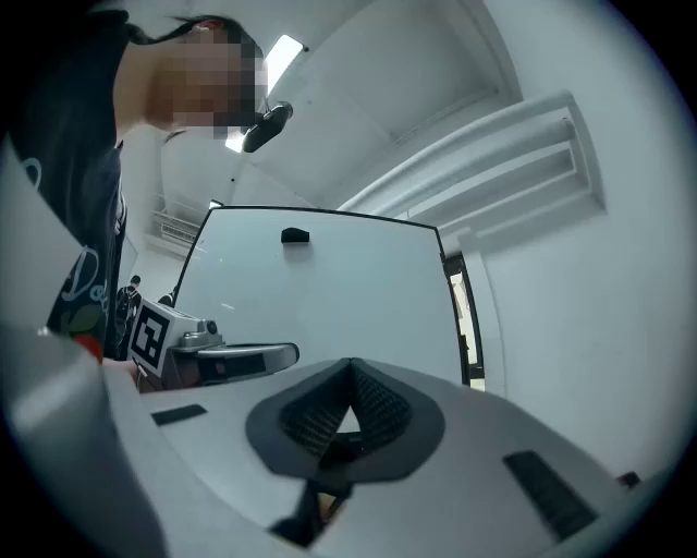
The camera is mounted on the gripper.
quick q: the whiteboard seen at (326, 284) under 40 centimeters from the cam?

No

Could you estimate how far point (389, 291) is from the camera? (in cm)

Roughly 64.3 centimeters

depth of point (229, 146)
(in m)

Roughly 1.188 meters

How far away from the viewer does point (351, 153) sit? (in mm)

Roughly 1836 millimeters

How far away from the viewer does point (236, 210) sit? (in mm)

Roughly 669 millimeters

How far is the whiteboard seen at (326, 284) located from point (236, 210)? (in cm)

Roughly 58.1 centimeters

